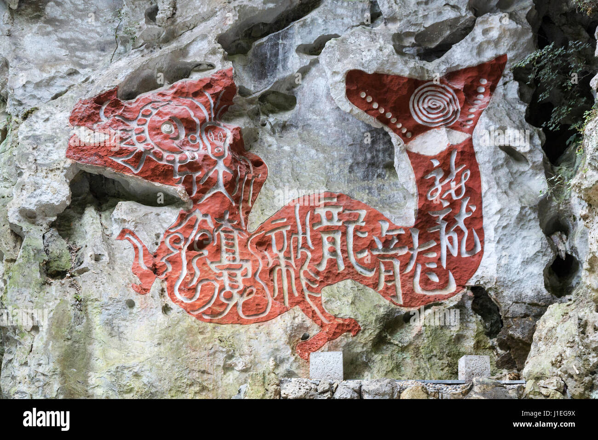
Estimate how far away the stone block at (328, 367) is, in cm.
545.7
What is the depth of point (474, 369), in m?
5.469
